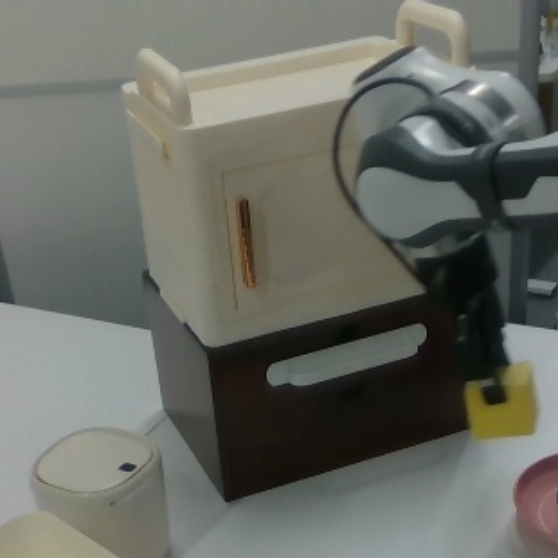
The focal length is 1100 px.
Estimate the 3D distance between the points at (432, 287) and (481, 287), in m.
0.047
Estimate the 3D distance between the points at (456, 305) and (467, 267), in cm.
4.0
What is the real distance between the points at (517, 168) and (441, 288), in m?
0.268
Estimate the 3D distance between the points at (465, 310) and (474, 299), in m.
0.018
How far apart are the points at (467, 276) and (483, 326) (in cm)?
6.3
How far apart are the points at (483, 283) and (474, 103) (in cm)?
20.3
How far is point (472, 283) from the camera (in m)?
1.061
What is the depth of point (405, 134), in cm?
89.1
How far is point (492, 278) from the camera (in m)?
1.070
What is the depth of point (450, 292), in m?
1.069
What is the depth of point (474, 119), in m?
0.904
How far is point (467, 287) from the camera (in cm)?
106.2
